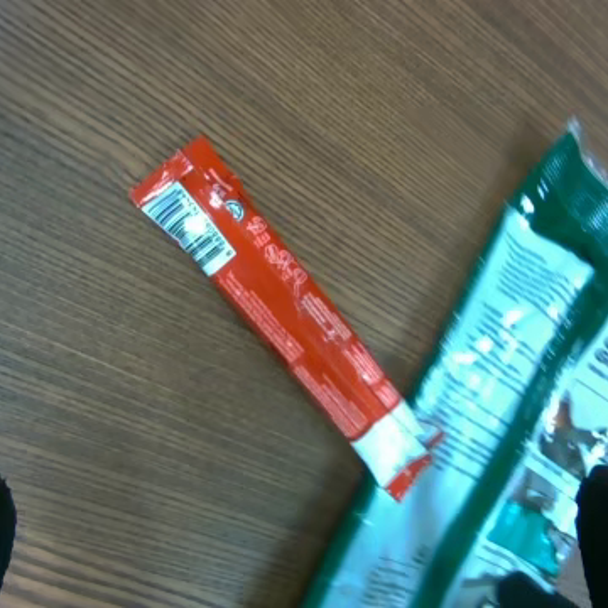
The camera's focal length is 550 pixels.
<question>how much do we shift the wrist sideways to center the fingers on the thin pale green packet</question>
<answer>right 119 millimetres</answer>
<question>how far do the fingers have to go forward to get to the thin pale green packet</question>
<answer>148 millimetres</answer>
